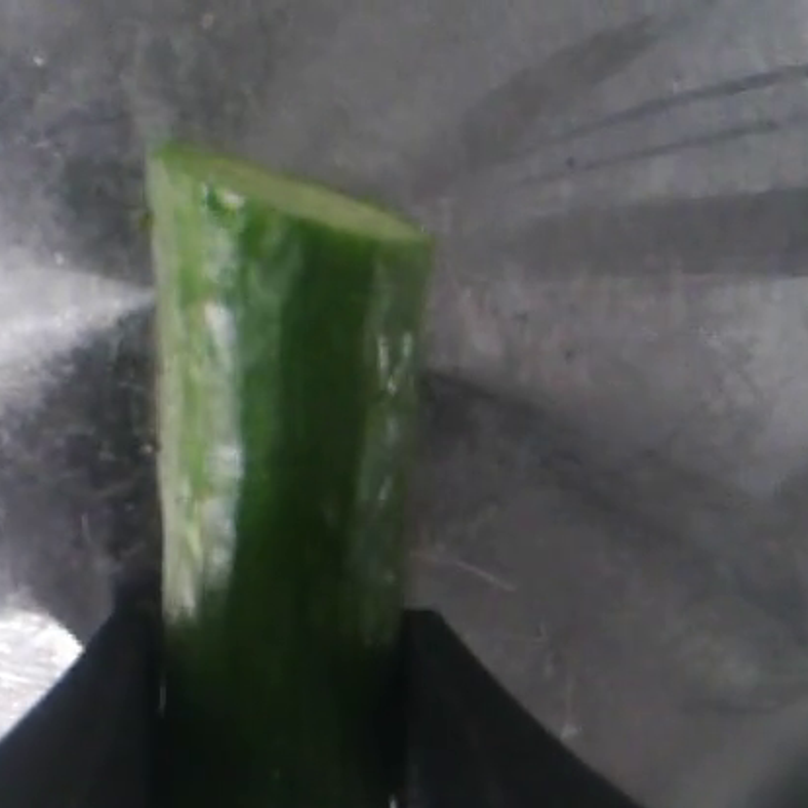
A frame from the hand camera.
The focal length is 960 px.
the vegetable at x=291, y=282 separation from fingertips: 6 centimeters
